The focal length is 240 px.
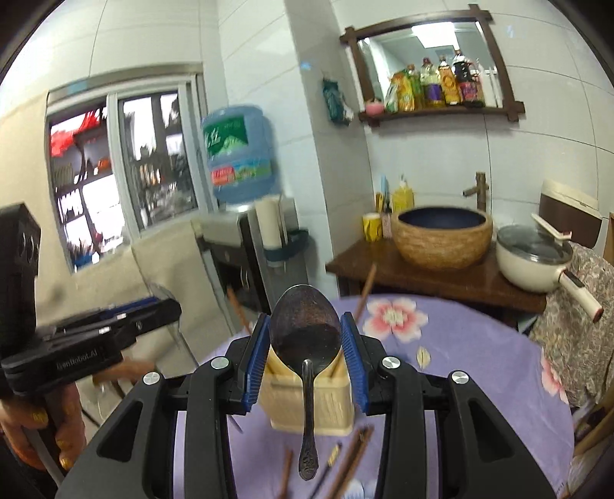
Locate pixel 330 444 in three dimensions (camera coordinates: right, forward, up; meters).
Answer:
(0.035, 0.271, -0.278)

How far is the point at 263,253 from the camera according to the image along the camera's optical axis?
0.869 m

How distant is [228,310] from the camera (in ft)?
3.716

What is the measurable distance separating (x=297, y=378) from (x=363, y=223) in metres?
0.899

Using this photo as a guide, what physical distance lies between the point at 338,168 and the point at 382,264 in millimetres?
417

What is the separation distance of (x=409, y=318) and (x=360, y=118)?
0.917 metres

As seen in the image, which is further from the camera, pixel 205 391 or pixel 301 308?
pixel 301 308

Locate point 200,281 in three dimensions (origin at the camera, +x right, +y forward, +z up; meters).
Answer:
(-0.497, 1.029, -0.109)

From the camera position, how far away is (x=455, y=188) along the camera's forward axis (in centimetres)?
84.8

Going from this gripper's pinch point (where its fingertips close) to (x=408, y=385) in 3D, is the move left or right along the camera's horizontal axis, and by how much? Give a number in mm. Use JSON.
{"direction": "right", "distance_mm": 32}

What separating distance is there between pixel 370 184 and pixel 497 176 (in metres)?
0.621

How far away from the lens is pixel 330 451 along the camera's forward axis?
10.22 inches

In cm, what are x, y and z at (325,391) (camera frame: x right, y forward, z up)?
(2.2, 23.6, -15.0)

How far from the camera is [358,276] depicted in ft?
2.644

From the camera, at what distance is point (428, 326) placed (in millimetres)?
460

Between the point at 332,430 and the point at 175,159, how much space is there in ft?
3.881

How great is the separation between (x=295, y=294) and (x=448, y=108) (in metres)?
0.969

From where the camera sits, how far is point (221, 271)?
103.4cm

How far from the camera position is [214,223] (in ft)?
2.856

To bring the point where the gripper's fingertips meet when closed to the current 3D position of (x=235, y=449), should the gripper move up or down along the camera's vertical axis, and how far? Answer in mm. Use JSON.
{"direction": "down", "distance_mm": 270}

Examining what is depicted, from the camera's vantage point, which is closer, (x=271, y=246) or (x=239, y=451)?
(x=239, y=451)

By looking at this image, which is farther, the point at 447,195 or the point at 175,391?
the point at 447,195

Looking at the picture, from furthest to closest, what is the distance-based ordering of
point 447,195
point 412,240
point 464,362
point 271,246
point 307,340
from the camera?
point 447,195 > point 271,246 > point 412,240 > point 464,362 > point 307,340

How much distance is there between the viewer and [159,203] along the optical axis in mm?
910

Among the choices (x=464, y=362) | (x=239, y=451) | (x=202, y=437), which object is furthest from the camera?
(x=464, y=362)

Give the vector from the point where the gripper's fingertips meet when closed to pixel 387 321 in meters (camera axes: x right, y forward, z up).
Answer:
(0.186, 0.380, -0.109)

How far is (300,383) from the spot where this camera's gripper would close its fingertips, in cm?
14.6
